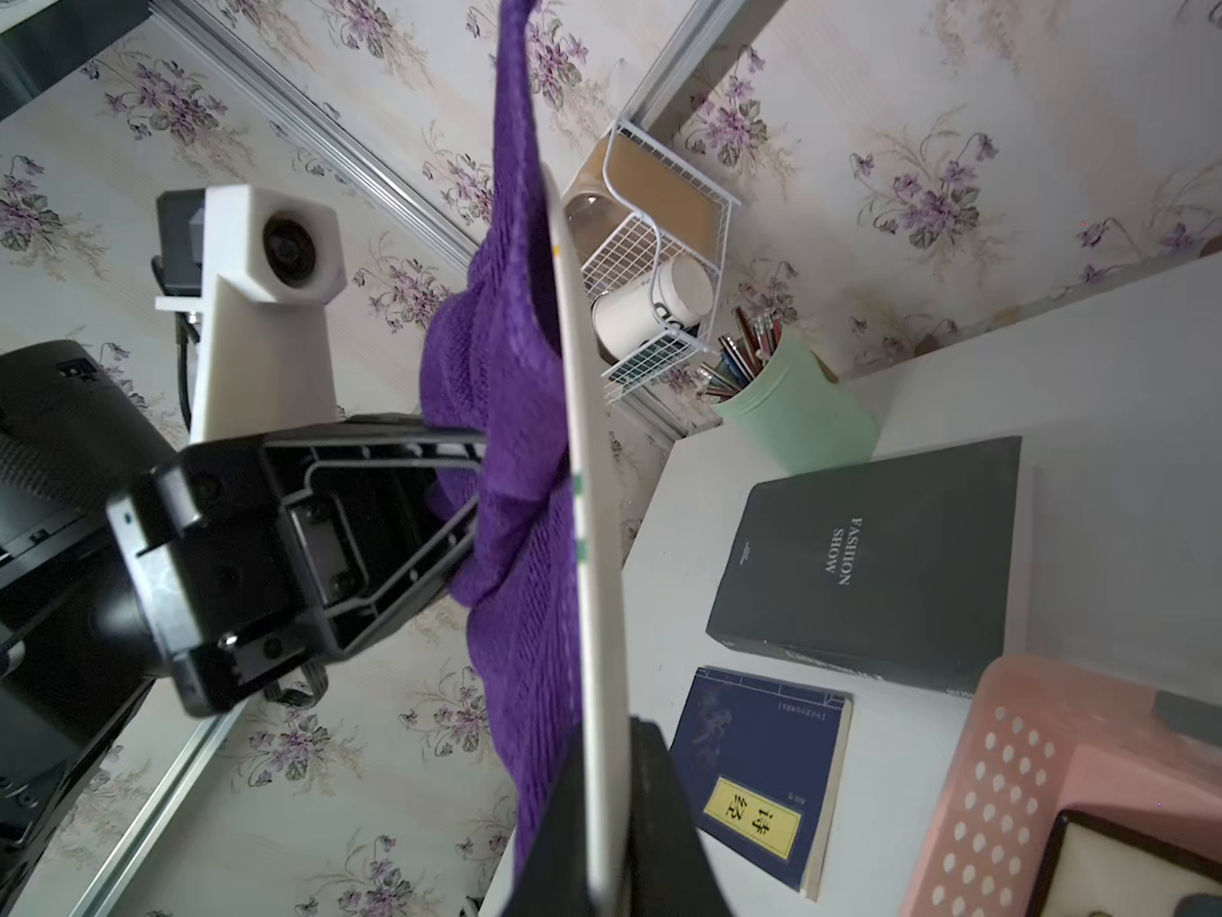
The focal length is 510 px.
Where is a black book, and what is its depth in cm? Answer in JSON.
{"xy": [877, 562], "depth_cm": 42.0}
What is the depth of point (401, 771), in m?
0.698
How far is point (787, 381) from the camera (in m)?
0.506
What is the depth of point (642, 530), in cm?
86.1
